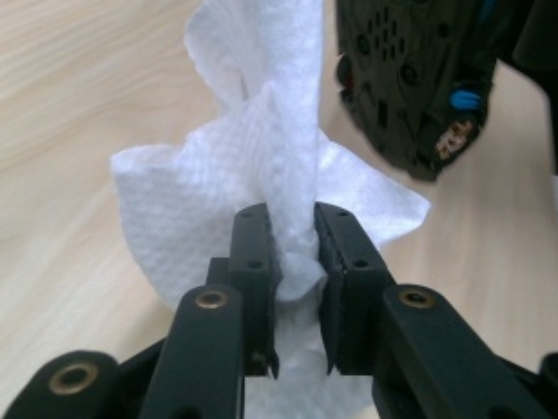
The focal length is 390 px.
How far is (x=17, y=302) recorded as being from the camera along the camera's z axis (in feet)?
0.399

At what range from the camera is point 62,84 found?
17.9 cm

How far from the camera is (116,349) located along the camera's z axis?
126mm

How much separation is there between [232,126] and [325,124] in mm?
135

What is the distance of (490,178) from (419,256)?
0.107 metres

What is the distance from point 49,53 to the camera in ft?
0.611

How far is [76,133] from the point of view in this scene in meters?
0.166

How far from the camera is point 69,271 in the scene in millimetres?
133

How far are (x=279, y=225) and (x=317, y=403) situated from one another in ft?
0.145

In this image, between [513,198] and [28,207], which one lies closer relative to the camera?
[28,207]

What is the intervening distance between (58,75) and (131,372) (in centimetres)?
17.2

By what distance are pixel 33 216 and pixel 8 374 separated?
5.5 cm

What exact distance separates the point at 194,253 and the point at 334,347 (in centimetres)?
5.0

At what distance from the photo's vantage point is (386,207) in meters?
0.125

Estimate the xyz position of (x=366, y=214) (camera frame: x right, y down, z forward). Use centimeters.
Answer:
(2.7, 0.2, 12.2)

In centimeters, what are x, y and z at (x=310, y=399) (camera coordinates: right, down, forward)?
(0.8, 4.6, 9.5)

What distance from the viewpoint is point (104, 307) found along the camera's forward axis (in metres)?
0.131

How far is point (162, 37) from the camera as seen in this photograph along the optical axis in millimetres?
226

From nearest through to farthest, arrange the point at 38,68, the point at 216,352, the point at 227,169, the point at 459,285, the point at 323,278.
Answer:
the point at 216,352 → the point at 323,278 → the point at 227,169 → the point at 38,68 → the point at 459,285

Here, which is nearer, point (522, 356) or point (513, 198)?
point (522, 356)

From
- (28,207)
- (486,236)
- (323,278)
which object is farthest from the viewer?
(486,236)

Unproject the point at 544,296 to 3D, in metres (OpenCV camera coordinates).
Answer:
(0.145, 0.048, 0.224)

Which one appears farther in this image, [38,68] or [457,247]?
[457,247]
